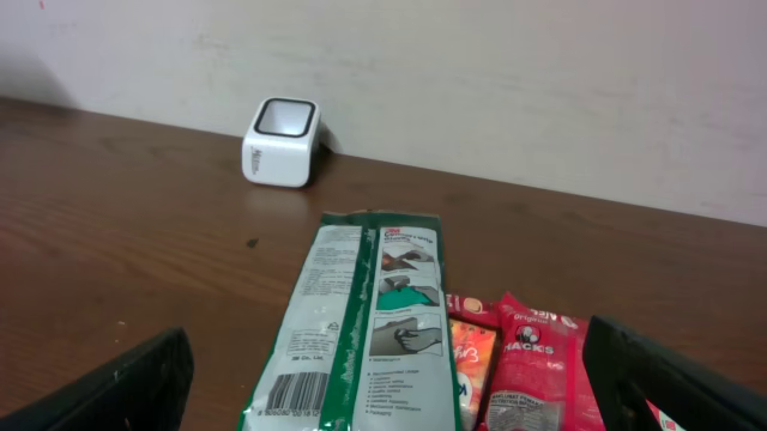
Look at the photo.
**Give the 3D coordinates of the white scanner relative to the camera origin, in cm, with the axis convention x forward, y right, z down.**
(49.7, -12.7, -9.5)

